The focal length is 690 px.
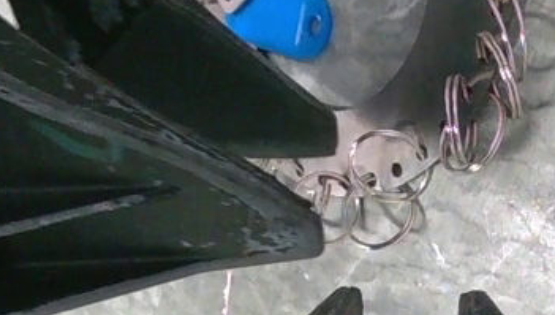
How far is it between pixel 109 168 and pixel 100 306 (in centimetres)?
26.2

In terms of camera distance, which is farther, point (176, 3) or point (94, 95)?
point (176, 3)

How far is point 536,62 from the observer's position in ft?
0.524

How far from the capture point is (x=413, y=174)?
0.197 m

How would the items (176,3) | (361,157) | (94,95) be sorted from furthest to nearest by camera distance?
(361,157), (176,3), (94,95)

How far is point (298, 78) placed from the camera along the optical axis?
233mm

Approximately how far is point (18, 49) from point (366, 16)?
101mm

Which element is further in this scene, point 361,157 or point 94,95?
point 361,157

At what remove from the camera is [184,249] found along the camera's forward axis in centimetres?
16.4

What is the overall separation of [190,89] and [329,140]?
39mm

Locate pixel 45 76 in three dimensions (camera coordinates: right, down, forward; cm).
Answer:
(-4.0, -1.4, 13.6)

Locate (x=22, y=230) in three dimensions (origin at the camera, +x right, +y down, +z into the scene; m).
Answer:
(-0.050, 0.015, 0.153)

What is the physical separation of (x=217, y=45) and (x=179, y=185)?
0.147 ft

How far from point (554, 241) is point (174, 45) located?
106 millimetres

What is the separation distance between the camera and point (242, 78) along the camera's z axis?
0.609ft

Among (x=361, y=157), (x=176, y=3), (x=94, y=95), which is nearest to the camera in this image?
(x=94, y=95)

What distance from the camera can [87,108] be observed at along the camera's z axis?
0.139m

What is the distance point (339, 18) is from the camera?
21.3 cm

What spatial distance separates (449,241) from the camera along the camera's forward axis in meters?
0.188

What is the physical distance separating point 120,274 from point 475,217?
0.090m

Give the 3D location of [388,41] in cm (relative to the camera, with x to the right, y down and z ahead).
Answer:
(3.2, -3.3, 19.8)

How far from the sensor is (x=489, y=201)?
6.91 inches
